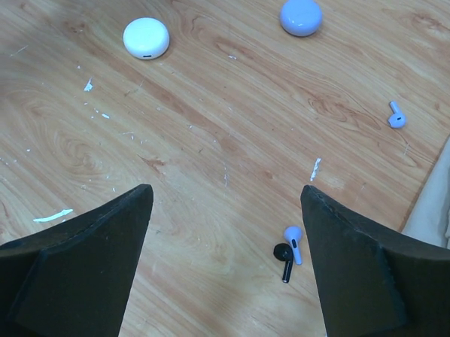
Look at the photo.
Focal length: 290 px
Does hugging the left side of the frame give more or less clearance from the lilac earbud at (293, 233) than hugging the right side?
more
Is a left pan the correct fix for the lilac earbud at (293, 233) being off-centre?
no
